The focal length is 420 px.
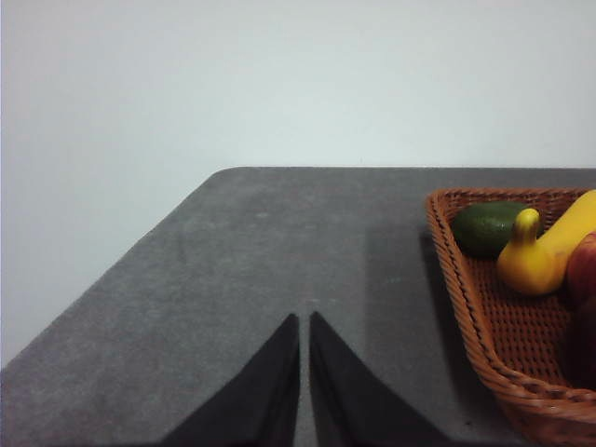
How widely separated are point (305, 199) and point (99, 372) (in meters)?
0.378

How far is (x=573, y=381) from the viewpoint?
0.903 ft

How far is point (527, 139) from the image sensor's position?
702mm

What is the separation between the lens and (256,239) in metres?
0.509

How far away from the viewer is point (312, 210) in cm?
58.7

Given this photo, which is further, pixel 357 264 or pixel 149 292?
pixel 357 264

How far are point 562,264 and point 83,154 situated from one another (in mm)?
768

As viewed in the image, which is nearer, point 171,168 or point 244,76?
point 244,76

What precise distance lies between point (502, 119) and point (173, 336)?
1.996 feet

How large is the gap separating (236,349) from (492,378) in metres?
0.191

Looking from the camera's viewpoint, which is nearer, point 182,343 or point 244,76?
point 182,343

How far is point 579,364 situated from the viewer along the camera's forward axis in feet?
0.865

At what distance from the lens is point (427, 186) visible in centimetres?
65.4

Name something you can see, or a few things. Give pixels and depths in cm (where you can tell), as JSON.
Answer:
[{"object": "green avocado", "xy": [488, 227], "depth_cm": 39.9}, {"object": "plum", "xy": [583, 343]}, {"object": "basket", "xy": [484, 325]}]

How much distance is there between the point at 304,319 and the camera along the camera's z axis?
366 millimetres

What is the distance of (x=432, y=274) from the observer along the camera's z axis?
42.2cm

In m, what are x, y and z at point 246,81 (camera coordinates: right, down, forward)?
(-0.099, -0.240, 0.712)

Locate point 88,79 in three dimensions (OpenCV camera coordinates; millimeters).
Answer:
(-374, -249, 733)
